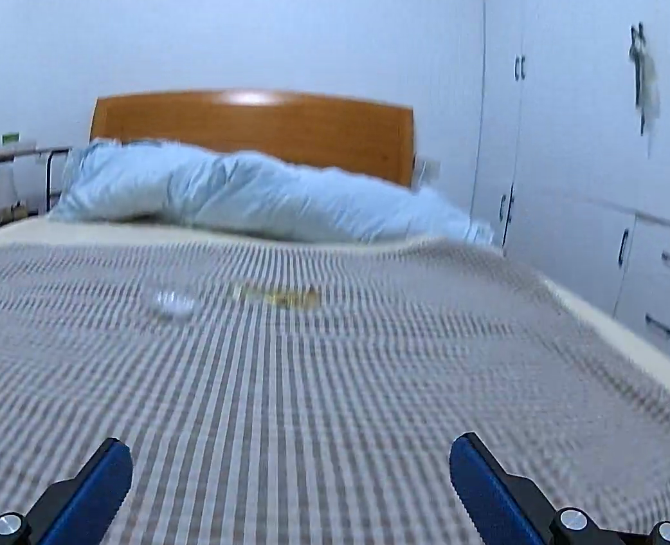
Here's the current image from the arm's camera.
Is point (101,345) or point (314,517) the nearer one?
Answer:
Point (314,517) is closer.
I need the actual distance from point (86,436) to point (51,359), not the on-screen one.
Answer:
About 148 millimetres.
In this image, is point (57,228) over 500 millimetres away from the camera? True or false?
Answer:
True
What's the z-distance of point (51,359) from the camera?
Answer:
Maybe 320 millimetres.
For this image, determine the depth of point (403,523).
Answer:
207 millimetres from the camera.
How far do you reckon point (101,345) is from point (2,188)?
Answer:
approx 1890 millimetres
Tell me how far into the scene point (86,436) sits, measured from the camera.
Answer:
225 millimetres or so.
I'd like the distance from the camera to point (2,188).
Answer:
The depth is 1478 millimetres.
